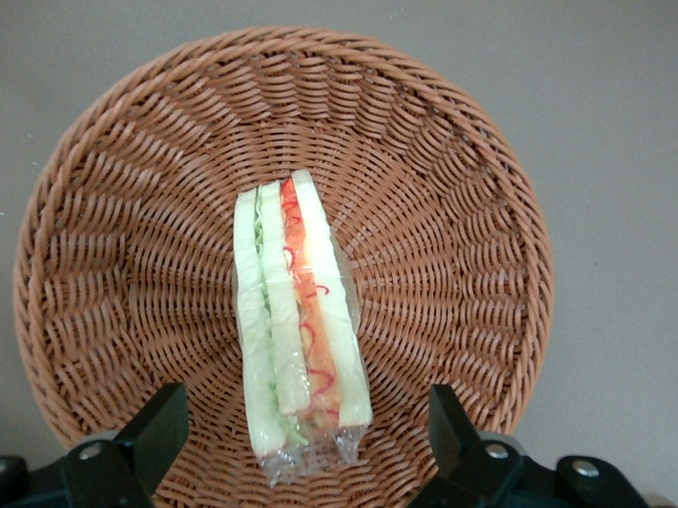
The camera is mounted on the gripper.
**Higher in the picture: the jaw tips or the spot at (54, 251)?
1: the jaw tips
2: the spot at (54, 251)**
2: the spot at (54, 251)

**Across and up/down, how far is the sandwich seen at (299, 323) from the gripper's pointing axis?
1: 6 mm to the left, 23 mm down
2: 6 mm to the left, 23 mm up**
2: 6 mm to the left, 23 mm up

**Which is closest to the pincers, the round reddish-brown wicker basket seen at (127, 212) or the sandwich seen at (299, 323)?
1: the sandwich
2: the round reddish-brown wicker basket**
1: the sandwich

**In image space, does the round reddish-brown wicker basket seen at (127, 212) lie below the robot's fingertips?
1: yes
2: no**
2: no

